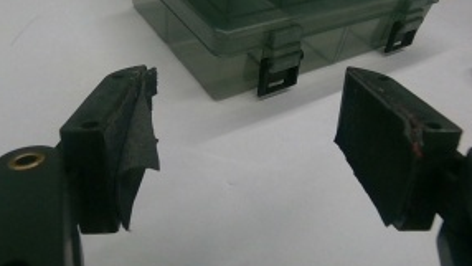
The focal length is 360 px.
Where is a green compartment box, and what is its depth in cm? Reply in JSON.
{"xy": [248, 17], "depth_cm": 27.7}
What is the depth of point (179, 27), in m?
0.320
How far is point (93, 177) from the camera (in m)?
0.079
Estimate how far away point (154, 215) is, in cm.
22.5
